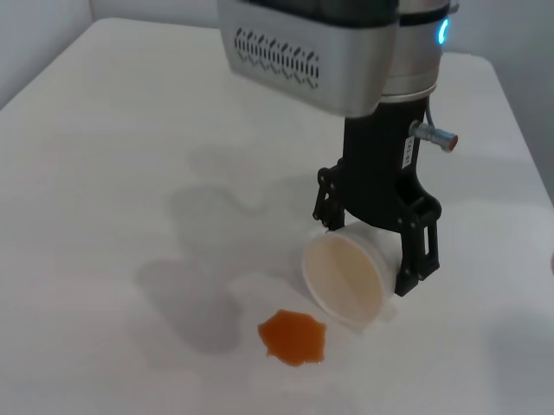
**Quick one: depth of the spot at pixel (383, 319) in inches?**
15.8 inches

**Tell me if the spot at pixel (550, 361) is farther away than the spot at pixel (100, 52). Return a boolean.**
False

**Which would the camera see as farther away: the spot at pixel (41, 194) or the spot at pixel (35, 352)?**
The spot at pixel (41, 194)

**How far does the spot at pixel (214, 333) lie from the point of view of this shot in inches?**
15.0 inches

